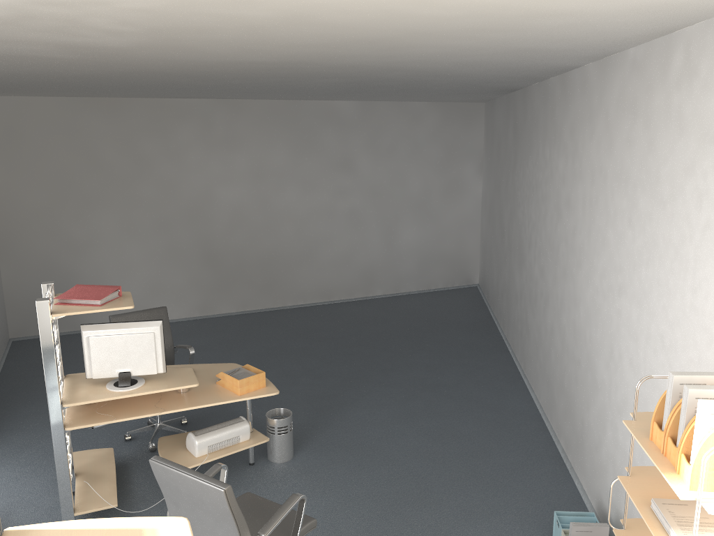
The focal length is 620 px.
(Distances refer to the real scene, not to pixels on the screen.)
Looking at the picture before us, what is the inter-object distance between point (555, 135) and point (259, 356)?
405 centimetres

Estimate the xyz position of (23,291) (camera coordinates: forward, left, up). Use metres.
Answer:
(7.78, 4.20, -0.29)

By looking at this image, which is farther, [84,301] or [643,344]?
[84,301]

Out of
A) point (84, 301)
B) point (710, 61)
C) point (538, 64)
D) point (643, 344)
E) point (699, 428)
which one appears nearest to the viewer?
point (699, 428)

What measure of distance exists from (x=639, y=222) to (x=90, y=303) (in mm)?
3329

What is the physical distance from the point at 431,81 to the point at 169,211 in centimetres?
420

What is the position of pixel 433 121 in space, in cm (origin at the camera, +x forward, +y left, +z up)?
(955, -118, 226)

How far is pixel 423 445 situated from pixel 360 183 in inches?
197

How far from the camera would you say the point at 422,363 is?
6922 millimetres

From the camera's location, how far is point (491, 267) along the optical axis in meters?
9.02

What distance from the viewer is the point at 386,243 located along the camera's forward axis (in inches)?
379

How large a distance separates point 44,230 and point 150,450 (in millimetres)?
4014

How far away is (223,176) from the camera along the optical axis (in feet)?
27.8

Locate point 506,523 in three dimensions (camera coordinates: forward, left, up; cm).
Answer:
(409, -99, -168)

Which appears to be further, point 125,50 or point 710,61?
point 125,50

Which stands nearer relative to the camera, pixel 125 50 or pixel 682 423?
pixel 682 423

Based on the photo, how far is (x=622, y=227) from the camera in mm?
3694

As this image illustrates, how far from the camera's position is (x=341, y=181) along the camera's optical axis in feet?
30.0

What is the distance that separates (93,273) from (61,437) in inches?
180

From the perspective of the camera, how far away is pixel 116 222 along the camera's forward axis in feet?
26.4

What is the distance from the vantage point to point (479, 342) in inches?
300

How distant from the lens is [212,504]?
274 centimetres

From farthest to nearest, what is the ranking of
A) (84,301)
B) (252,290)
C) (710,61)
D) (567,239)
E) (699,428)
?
(252,290) → (567,239) → (84,301) → (710,61) → (699,428)
